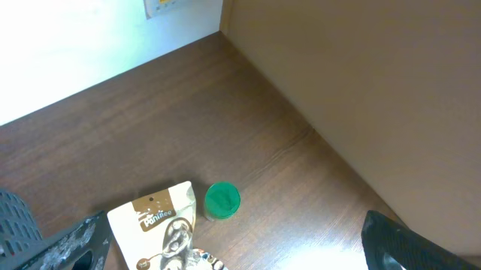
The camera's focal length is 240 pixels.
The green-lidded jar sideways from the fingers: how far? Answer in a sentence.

The sideways correction needed to align the end effector with the green-lidded jar is 3.1 cm left.

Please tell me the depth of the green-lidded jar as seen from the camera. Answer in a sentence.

Along the camera's viewing axis, the green-lidded jar is 45.2 cm out.

